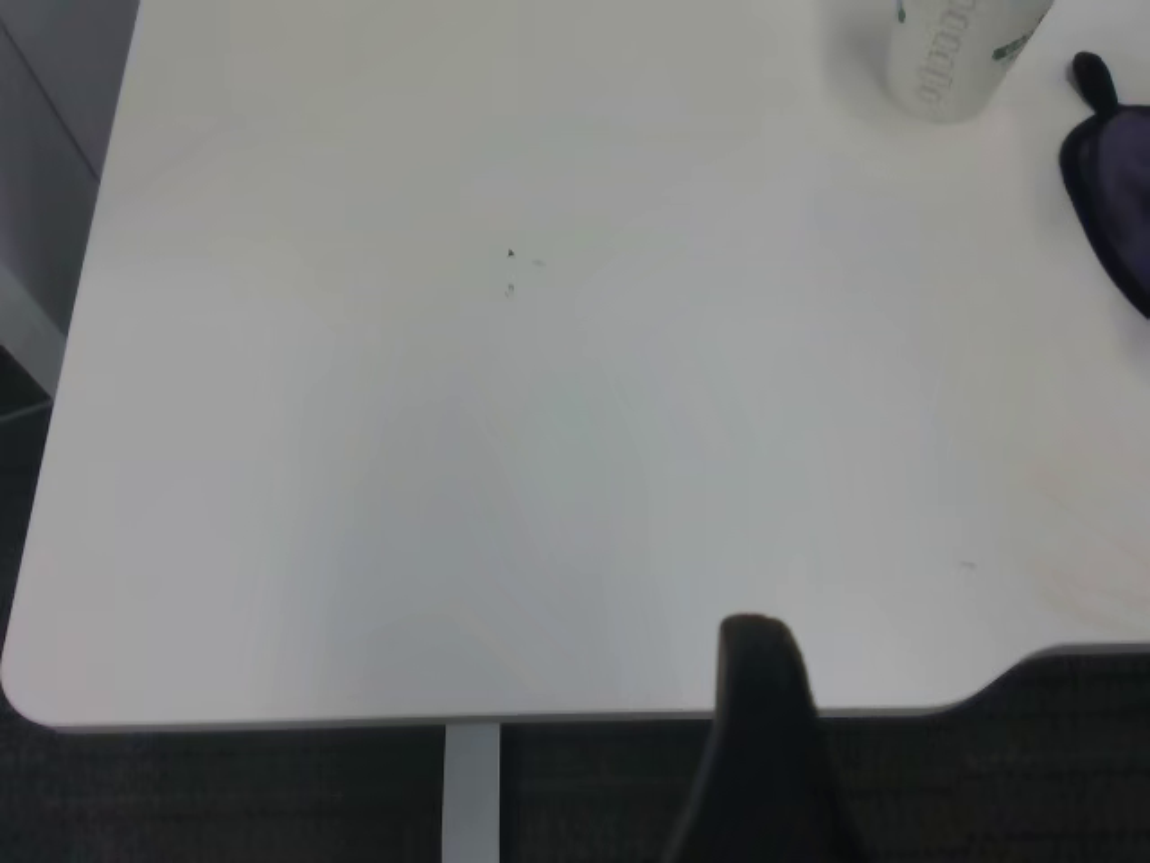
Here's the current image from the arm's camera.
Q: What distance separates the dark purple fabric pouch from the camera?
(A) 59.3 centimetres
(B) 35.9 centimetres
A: (A)
